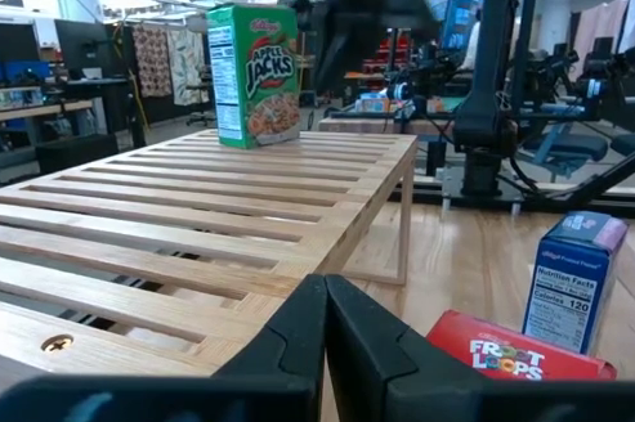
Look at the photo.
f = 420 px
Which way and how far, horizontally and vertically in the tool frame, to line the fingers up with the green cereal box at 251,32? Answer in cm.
Left: 4.5cm, then up: 8.7cm.
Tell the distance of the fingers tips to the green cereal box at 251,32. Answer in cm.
31.6cm.
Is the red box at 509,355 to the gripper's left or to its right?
Right.
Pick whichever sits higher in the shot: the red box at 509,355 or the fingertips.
The fingertips.
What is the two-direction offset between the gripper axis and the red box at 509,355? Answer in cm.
Right: 8.3cm, then down: 5.8cm.
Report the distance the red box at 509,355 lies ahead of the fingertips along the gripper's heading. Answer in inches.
2.0in.
